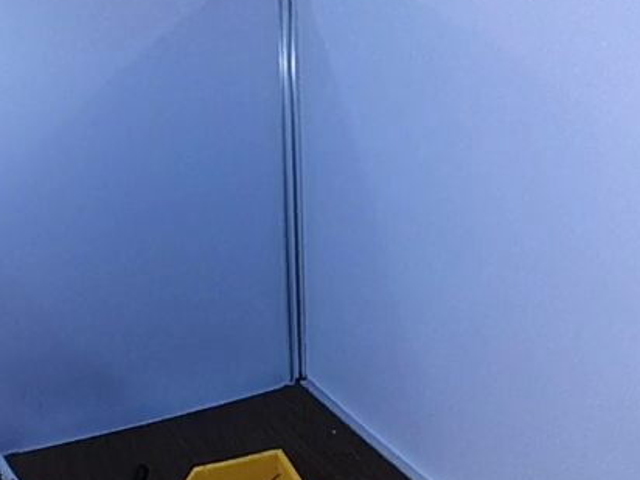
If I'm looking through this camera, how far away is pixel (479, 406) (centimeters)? About 70.7 centimeters from the camera.
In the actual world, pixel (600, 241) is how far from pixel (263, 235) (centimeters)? That's roughly 70.0 centimeters.
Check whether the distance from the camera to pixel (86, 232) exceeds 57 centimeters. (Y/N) Y
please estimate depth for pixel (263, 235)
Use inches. Roughly 42.5 inches from the viewpoint.
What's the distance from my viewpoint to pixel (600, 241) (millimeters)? About 521 millimeters from the camera.
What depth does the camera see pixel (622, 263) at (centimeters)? It's roughly 49.8 centimeters from the lens.
